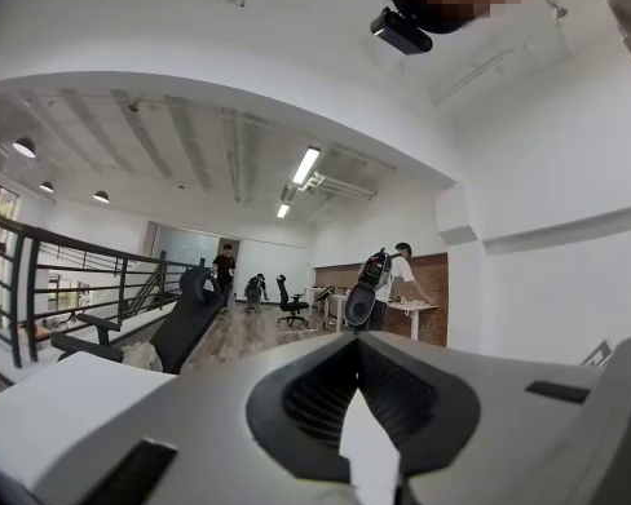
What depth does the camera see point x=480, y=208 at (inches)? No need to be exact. approx. 58 inches
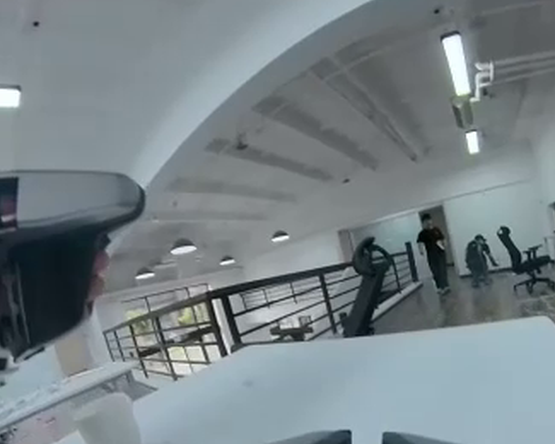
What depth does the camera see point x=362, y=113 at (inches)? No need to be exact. approx. 147 inches
